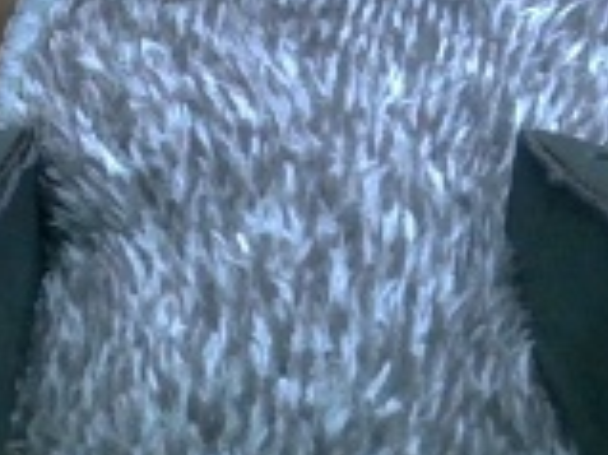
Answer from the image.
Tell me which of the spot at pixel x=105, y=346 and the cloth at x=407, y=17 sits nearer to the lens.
The spot at pixel x=105, y=346
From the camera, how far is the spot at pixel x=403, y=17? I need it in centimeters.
10.7 cm
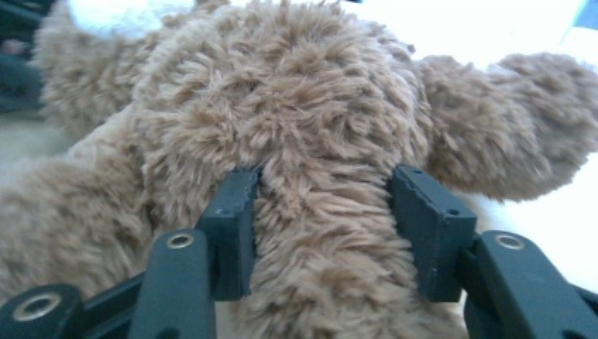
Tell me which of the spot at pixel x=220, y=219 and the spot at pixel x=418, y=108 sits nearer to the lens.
The spot at pixel x=220, y=219
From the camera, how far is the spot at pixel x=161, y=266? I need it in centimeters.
6.1 cm
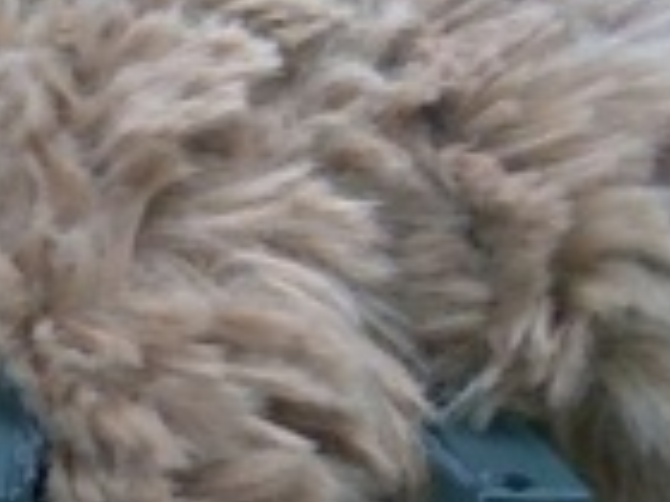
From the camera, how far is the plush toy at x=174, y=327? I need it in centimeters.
8.4 cm
